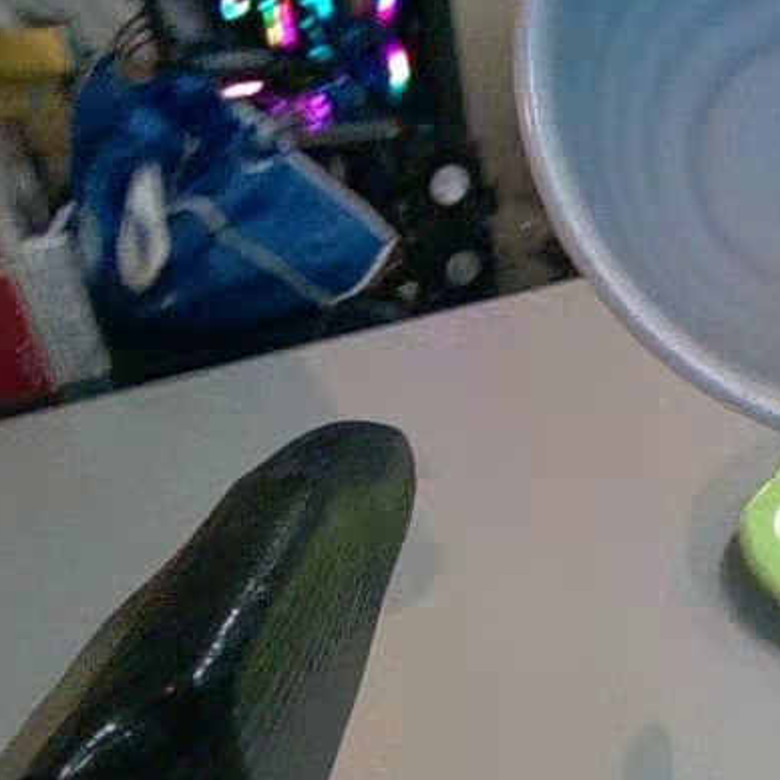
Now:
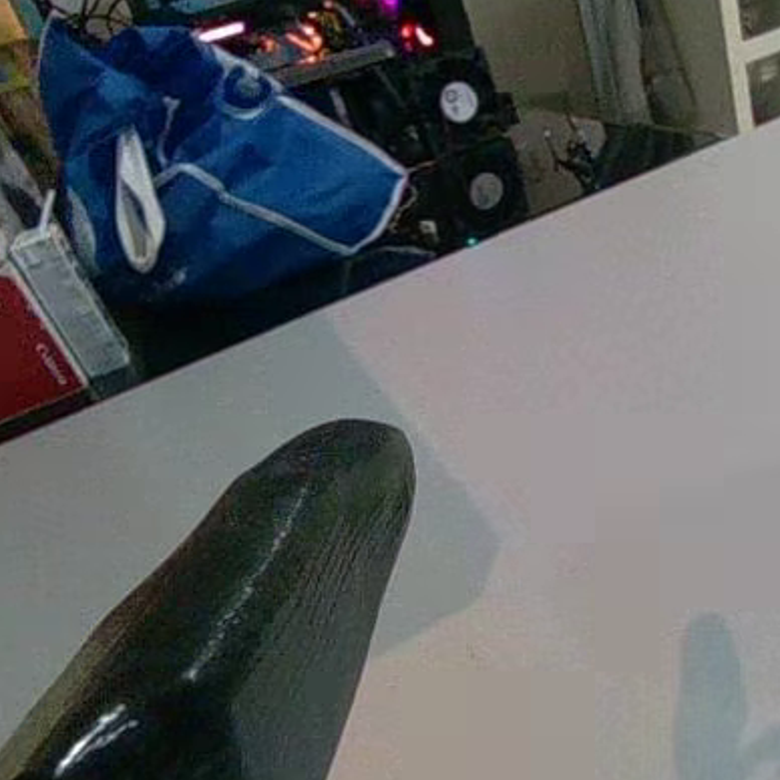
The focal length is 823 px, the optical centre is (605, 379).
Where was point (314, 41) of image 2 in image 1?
[319, 111]
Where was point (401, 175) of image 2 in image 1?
[388, 241]
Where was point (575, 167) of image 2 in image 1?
[548, 258]
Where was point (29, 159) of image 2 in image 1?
[41, 174]
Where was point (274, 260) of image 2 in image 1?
[259, 298]
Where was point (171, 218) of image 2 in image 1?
[172, 247]
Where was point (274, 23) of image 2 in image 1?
[288, 89]
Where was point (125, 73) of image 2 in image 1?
[154, 114]
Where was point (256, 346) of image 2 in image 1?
[231, 373]
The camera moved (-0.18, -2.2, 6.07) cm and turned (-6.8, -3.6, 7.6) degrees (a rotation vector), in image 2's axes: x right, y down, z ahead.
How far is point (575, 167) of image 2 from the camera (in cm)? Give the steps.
Same point in image 1: (548, 258)
Lens distortion: small
Corrected for the turn = (548, 258) rotated by (6.8, 3.6, -7.6) degrees = (577, 162)
Shift in y = 162 - 167 = -5 px, too small to triangulate
Estimated depth ≈ 96.0 cm
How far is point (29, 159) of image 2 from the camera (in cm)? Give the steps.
Same point in image 1: (41, 174)
Lens distortion: too large to triangulate
Estimated depth ≈ 81.2 cm
